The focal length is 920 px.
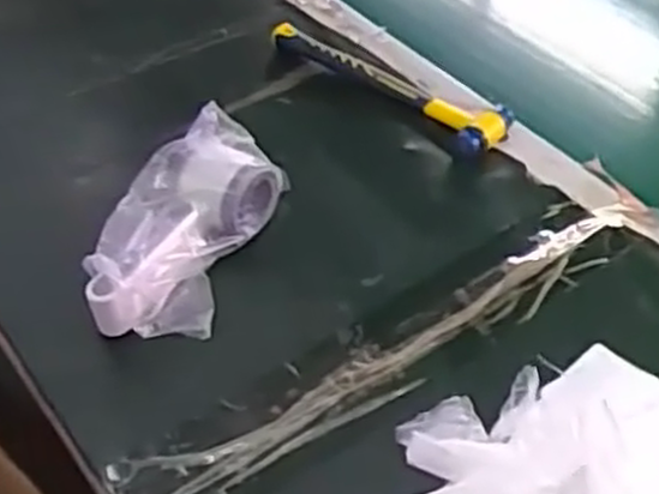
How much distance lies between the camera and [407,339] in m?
0.61

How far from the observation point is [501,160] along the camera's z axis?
0.74 metres

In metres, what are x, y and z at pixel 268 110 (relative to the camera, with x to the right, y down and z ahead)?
(-0.053, -0.118, 0.797)

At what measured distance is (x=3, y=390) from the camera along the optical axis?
1128mm

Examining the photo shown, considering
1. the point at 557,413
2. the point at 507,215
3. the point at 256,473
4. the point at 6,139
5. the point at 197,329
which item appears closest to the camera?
the point at 557,413

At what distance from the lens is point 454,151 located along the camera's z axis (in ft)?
2.46

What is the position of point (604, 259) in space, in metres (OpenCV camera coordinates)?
(0.195, 0.009, 0.642)

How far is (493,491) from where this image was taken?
0.45 metres

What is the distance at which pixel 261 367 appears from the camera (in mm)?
605

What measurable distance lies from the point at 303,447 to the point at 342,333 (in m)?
0.10

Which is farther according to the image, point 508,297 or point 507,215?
point 507,215

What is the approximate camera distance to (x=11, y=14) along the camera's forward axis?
0.92 m

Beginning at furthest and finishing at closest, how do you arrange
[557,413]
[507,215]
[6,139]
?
[6,139], [507,215], [557,413]

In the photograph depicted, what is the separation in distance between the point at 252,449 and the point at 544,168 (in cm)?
34.5

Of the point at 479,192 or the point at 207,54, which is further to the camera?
the point at 207,54

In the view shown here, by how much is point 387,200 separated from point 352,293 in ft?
0.32

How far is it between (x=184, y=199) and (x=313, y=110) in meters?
0.20

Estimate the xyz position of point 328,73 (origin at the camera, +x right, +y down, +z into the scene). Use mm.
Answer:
(-1, -157, 831)

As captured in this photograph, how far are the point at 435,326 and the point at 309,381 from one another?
3.70 inches

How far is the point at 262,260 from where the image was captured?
67.0 cm

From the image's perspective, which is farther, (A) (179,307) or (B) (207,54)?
(B) (207,54)

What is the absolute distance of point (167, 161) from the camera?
0.65 meters

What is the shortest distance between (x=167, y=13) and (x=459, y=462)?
1.942ft
